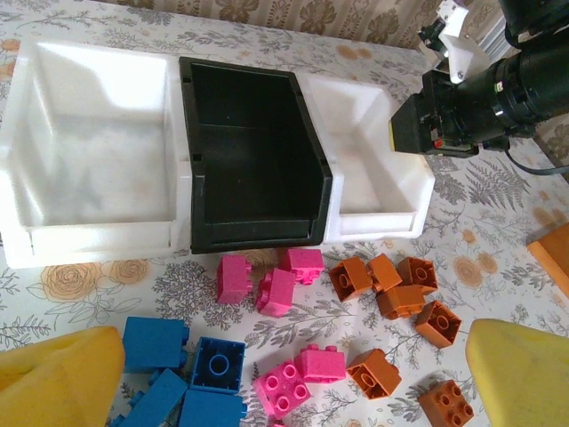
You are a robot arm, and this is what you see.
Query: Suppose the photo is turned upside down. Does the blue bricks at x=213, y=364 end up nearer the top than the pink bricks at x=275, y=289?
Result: Yes.
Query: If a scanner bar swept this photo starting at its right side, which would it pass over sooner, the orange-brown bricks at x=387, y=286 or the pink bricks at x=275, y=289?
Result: The orange-brown bricks.
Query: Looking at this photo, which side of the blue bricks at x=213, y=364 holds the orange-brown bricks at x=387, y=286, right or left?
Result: Right.
